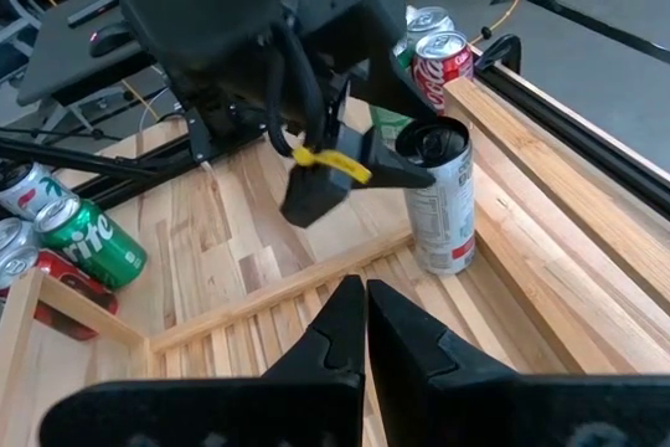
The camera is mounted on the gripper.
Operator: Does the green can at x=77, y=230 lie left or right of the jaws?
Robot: left
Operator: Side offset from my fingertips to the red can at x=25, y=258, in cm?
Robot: left: 33.1
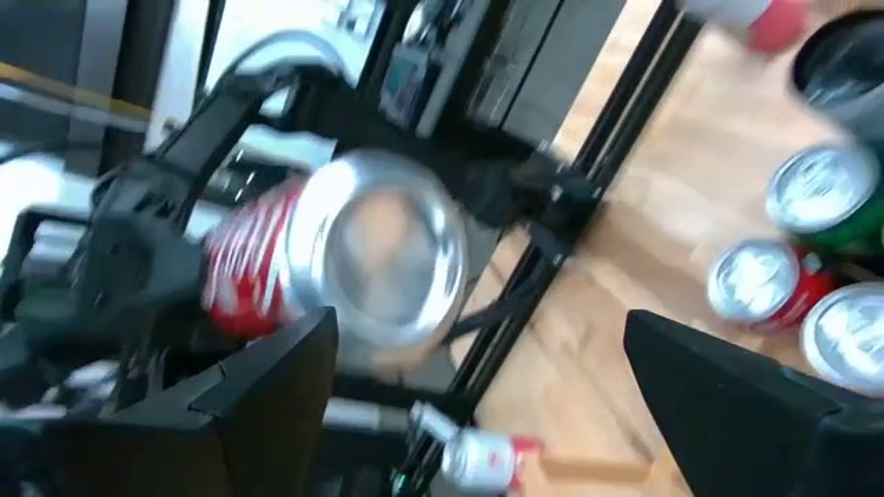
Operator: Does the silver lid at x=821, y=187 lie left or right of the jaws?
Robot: right
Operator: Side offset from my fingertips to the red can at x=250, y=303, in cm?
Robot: left: 8.5
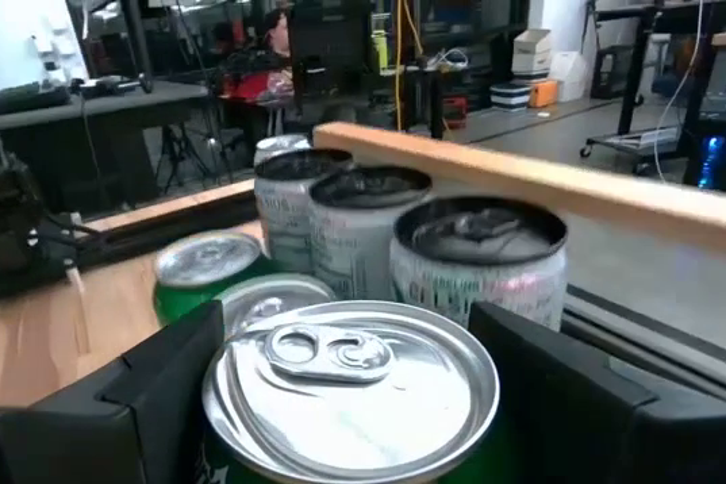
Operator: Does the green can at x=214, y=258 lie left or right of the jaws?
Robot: left
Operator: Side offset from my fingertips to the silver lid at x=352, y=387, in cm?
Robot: left: 0.4
